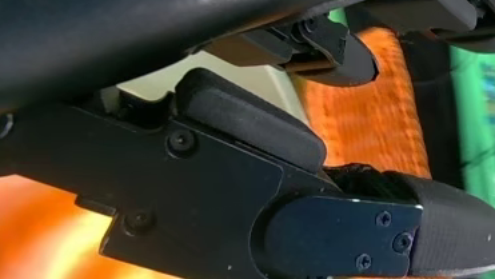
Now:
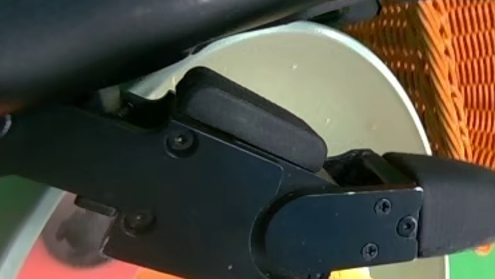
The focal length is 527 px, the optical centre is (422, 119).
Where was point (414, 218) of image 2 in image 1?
moved
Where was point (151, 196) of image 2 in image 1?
on the gripper
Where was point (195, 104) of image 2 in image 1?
on the gripper
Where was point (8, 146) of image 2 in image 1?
on the gripper
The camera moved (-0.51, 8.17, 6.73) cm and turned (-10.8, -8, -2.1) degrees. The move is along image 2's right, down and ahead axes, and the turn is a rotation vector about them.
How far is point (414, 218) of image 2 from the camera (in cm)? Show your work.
Match in image 1: it moved, so can't triangulate
Depth ≈ 9.8 cm
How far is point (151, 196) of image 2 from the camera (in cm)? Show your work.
Match in image 1: it moves with the camera, so can't triangulate
Depth ≈ 7.4 cm
